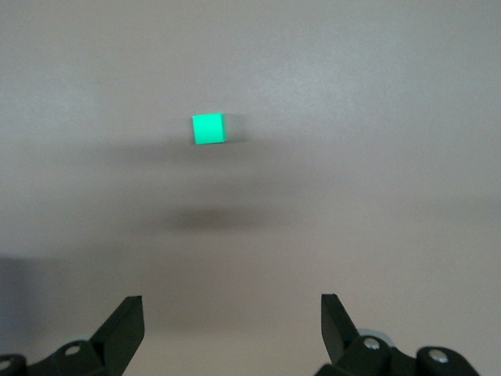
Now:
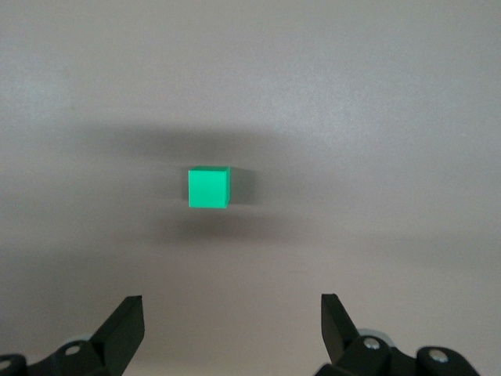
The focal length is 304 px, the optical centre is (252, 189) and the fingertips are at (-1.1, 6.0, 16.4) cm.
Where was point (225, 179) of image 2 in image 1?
[220, 120]
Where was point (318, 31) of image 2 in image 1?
out of view
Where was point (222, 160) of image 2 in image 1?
[218, 109]
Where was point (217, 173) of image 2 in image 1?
[214, 115]
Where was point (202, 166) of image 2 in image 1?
[203, 113]
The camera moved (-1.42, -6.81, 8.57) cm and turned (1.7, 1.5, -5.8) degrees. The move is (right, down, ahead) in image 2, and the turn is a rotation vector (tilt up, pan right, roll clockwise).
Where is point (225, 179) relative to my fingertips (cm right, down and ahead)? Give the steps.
In image 1: (220, 120)
Lens distortion: small
With the camera's turn undone = (220, 120) rotated by (-1.7, -1.5, 5.8) degrees = (219, 126)
Shift in y = 126 - 179 = -53 px
Pixels from centre = 126 - 189 = -63 px
Depth = (focal length * move down - pixels from centre * move ahead) / shift = (304 * (-6.81) - (-63) * 8.57) / (-53) = (-2070.24 - (-539.91)) / (-53) = -1530.33 / (-53) = 28.9 cm
Right of the camera = (x - centre x) * depth / focal length = (225 - 252) * 28.9 / 304 = -2.6 cm
Down from the camera = (y - centre y) * depth / focal length = (179 - 189) * 28.9 / 304 = -1.0 cm
From the fingertips = (right, down, depth) - fingertips = (-2.6, -1.0, 28.9) - (-1.1, 6.0, 16.4) = (-1.5, -7.0, 12.5) cm
Between the fingers? no
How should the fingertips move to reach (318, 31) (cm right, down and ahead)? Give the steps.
In image 1: out of view, so can't triangulate
Estimated depth ≈ 28.0 cm
Right of the camera = (x - centre x) * depth / focal length = (318 - 252) * 28.0 / 304 = 6.1 cm
Down from the camera = (y - centre y) * depth / focal length = (31 - 189) * 28.0 / 304 = -14.6 cm
From the fingertips = (right, down, depth) - fingertips = (6.1, -14.6, 28.0) - (-1.1, 6.0, 16.4) = (7.2, -20.6, 11.6) cm
Between the fingers? no
